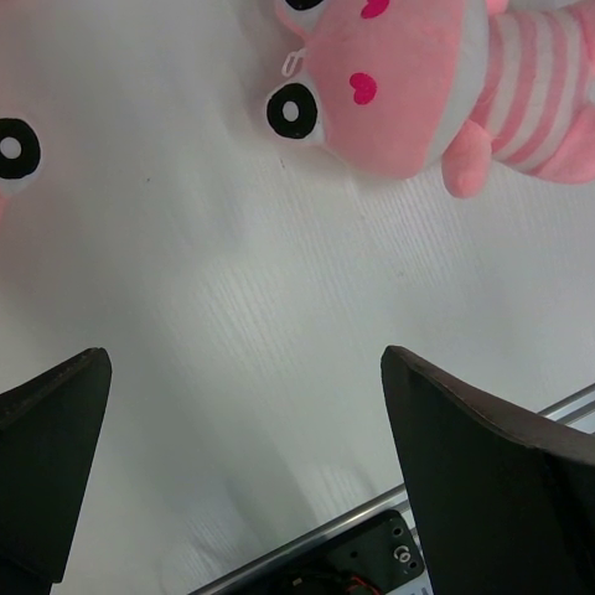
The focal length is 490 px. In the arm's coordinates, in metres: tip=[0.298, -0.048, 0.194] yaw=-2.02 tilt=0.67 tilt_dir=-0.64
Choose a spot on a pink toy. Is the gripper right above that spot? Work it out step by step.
Pink toy: pixel (405, 86)
Where the gripper would land: (206, 271)
Gap right in the picture ≈ 0.094 m
Gap up in the picture ≈ 0.101 m
Picture right, in the arm's axes = (cos(yaw), sin(yaw)) = (cos(-2.02), sin(-2.02)) = (-0.434, -0.901)
Picture up, in the arm's axes = (-sin(yaw), cos(yaw)) = (0.901, -0.434)
Move = gap right × picture right + gap up × picture up = 0.094 × (-0.434, -0.901) + 0.101 × (0.901, -0.434) = (0.050, -0.129) m
Goal = tip + move = (0.298, -0.048) + (0.050, -0.129) = (0.348, -0.177) m
Distance to move = √(0.050² + (-0.129)²) = 0.138 m
Lined up (within 0.02 m)? 0.138 ≥ 0.02, so no
